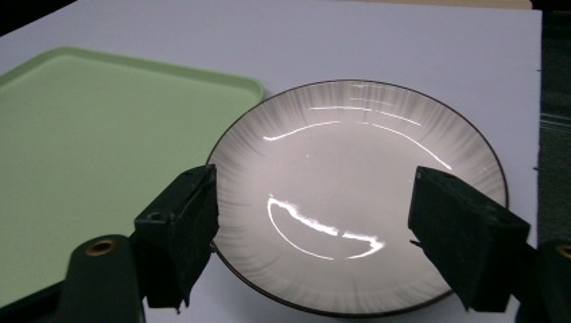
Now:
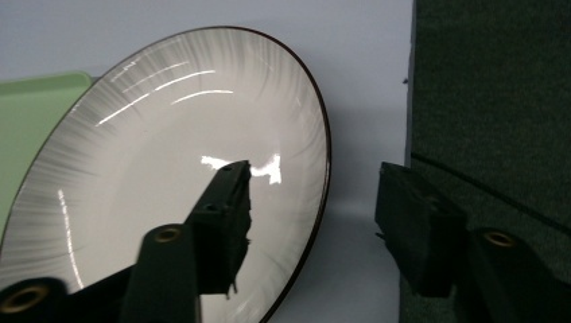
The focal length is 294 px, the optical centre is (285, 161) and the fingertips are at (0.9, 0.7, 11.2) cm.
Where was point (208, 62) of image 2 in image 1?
[377, 105]
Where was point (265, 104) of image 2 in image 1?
[427, 146]
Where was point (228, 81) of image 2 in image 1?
[390, 123]
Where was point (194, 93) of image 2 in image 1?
[356, 121]
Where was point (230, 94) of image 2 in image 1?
[390, 132]
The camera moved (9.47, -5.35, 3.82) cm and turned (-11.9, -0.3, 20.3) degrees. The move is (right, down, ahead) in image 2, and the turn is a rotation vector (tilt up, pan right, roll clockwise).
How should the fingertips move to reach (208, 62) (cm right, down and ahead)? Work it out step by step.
In image 1: (377, 105)
Lens distortion: small
With the camera's turn undone = (377, 105) rotated by (11.9, 0.3, -20.3) degrees = (347, 7)
Disparity in x = 347 - 208 = 139 px
Pixels from centre = 347 - 285 = 62 px
Depth = (focal length × move right - pixels from centre × move ahead) / disparity = (294 × 9.47 - 62 × 3.82) / 139 = (2784.18 - 236.84) / 139 = 2547.34 / 139 = 18.3 cm
Right of the camera = (x - centre x) × depth / focal length = (208 - 285) × 18.3 / 294 = -4.8 cm
Down from the camera = (y - centre y) × depth / focal length = (62 - 161) × 18.3 / 294 = -6.2 cm
Offset = (right, down, depth) - fingertips = (-4.8, -6.2, 18.3) - (0.9, 0.7, 11.2) = (-5.7, -6.9, 7.1) cm
Would the fingertips close on that exact spot? no
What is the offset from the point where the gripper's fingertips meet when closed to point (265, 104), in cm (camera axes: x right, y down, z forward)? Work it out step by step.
In image 1: (427, 146)
Lens distortion: small
With the camera's turn undone = (427, 146) rotated by (11.9, 0.3, -20.3) degrees = (410, 32)
Disparity in x = 410 - 265 = 145 px
Pixels from centre = 410 - 285 = 125 px
Depth = (focal length × move right - pixels from centre × move ahead) / disparity = (294 × 9.47 - 125 × 3.82) / 145 = (2784.18 - 477.5) / 145 = 2306.68 / 145 = 15.9 cm
Right of the camera = (x - centre x) × depth / focal length = (265 - 285) × 15.9 / 294 = -1.1 cm
Down from the camera = (y - centre y) × depth / focal length = (104 - 161) × 15.9 / 294 = -3.1 cm
Offset = (right, down, depth) - fingertips = (-1.1, -3.1, 15.9) - (0.9, 0.7, 11.2) = (-2.0, -3.8, 4.7) cm
Would the fingertips close on that exact spot? no
